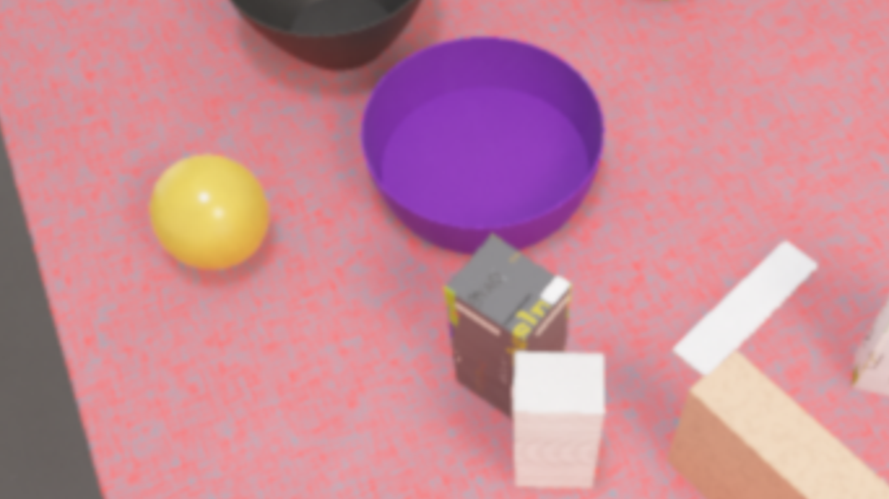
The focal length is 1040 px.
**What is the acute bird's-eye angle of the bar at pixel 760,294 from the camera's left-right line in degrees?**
Around 43 deg.

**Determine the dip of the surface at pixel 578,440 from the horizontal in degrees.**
Around 90 deg.

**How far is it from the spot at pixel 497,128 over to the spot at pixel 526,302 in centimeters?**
Around 21.5 centimetres.

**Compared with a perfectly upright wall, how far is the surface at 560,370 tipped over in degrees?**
Around 90 deg.

